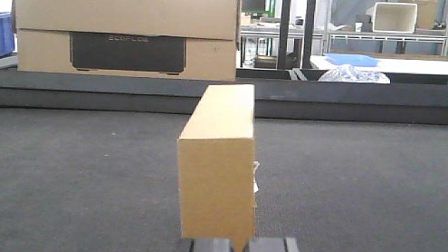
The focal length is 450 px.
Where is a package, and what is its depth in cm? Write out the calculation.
Position in the image: (87, 21)
Edge pixels: (15, 17), (238, 28)
Apparent size = sqrt((238 - 15)**2 + (28 - 17)**2) = 223 px
Actual size ~ 47.4 cm
Distance from the camera = focal length * actual size / apparent size = 450 * 47.4 / 223 = 95.7 cm
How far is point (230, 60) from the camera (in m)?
0.975
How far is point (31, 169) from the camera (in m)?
0.651
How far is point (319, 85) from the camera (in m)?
0.970
